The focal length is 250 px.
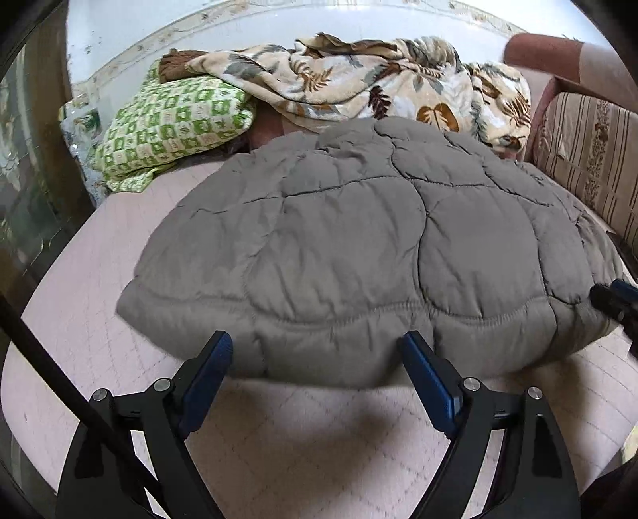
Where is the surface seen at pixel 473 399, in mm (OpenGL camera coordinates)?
(50, -43, -59)

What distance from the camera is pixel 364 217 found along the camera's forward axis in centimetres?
14.3

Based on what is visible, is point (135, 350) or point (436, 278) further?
point (135, 350)

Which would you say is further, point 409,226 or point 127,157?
point 127,157

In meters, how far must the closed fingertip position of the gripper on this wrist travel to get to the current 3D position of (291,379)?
0.039

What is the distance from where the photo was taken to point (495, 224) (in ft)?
0.431

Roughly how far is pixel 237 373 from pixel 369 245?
118 millimetres

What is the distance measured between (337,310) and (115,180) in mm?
779

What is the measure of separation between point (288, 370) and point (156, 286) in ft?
0.352

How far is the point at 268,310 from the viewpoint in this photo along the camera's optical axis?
5.06 inches

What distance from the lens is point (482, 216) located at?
0.444 ft

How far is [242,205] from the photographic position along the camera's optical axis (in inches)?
7.57

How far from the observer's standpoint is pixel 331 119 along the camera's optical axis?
482 millimetres

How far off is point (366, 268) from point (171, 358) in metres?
0.182

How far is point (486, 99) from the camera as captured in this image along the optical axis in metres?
0.471

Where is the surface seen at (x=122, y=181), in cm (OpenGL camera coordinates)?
(-57.5, 25.0, -52.3)

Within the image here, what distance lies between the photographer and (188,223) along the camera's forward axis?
190 mm

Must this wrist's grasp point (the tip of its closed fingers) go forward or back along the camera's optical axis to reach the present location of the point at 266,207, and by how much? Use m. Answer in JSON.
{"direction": "forward", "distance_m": 0.047}

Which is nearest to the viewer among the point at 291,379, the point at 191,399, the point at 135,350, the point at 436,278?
the point at 191,399

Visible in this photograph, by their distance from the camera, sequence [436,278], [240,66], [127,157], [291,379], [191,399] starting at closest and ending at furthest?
[191,399] < [436,278] < [291,379] < [240,66] < [127,157]

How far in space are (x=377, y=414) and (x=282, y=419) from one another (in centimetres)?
6.4

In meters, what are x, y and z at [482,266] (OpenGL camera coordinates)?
(0.093, 0.000, -0.117)

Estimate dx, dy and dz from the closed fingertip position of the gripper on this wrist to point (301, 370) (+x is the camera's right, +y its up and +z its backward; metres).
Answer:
(-0.009, -0.024, -0.001)

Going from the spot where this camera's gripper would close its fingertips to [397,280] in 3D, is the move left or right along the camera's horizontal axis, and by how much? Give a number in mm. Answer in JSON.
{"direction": "right", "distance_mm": 41}

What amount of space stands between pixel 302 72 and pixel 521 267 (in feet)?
1.956

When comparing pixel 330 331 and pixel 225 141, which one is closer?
pixel 330 331

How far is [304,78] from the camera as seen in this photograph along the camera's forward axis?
45.4 centimetres
